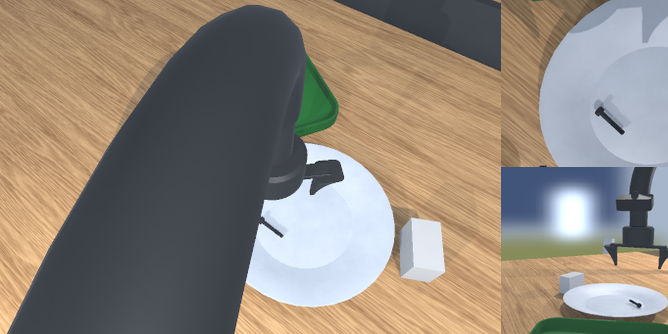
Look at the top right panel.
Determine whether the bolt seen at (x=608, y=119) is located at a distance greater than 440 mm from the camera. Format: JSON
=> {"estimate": false}
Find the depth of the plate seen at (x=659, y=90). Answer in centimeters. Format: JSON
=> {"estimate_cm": 24}
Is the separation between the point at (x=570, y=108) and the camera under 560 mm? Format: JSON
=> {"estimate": true}
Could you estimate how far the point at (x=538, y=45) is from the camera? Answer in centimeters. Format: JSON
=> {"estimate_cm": 24}
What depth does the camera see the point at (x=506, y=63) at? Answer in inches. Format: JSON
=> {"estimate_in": 10}
